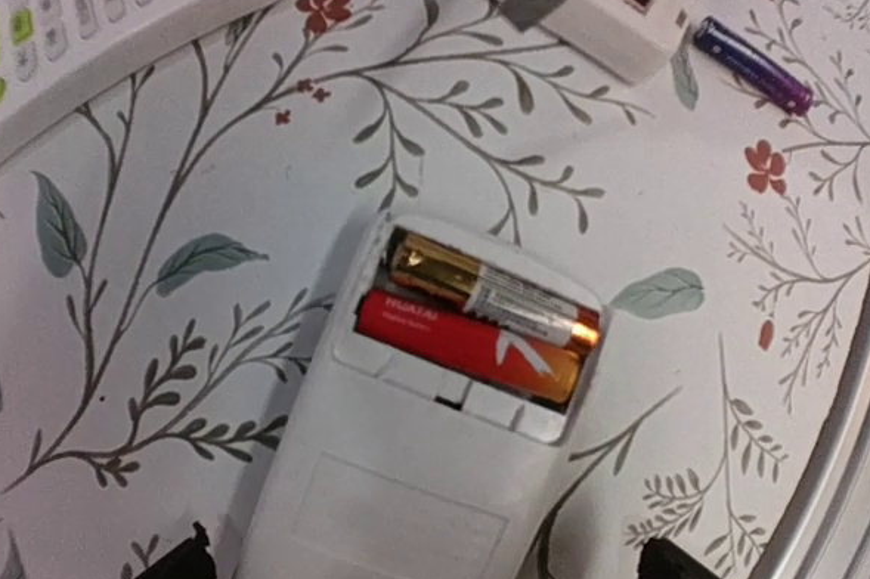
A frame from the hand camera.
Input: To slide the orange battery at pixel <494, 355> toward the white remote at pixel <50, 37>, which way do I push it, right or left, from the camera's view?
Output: left
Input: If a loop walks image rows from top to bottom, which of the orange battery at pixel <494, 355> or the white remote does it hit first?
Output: the white remote
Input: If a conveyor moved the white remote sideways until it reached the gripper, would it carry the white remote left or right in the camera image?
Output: right
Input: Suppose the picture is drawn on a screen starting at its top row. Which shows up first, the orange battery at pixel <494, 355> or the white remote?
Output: the white remote
